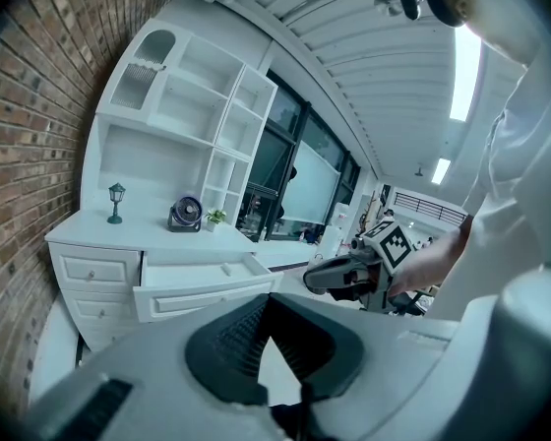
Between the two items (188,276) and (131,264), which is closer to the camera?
(131,264)

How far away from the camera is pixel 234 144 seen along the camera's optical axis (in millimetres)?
1138

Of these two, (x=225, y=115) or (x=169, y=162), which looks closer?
(x=225, y=115)

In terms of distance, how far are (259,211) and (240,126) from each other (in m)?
1.167

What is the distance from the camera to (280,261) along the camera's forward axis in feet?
7.185

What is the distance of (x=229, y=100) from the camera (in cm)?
77.2

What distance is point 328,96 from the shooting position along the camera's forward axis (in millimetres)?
1744

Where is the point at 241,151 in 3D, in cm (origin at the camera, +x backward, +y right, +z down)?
(-112.5, -27.0, -56.9)

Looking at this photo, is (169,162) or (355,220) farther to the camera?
(355,220)

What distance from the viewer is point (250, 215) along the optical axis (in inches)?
78.26

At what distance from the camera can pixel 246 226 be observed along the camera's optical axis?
2.007 meters

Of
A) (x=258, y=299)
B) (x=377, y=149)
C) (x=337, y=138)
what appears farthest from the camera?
(x=377, y=149)

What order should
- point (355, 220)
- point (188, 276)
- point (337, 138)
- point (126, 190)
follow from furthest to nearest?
point (355, 220) → point (337, 138) → point (126, 190) → point (188, 276)

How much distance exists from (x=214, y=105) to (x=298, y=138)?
1.405m

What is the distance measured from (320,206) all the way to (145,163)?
296.1 cm

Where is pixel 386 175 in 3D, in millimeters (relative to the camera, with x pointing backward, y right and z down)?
(-4302, 3714, -1495)

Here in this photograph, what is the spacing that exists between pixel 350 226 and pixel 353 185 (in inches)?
45.37

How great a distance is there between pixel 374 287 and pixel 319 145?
275.9 centimetres

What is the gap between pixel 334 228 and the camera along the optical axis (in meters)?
2.714

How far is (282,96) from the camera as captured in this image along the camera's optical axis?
1697 mm

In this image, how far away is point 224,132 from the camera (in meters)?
1.048

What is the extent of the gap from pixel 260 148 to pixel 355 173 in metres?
3.260

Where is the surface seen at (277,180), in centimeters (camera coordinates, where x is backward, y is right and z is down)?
(-207.7, 3.9, -56.9)
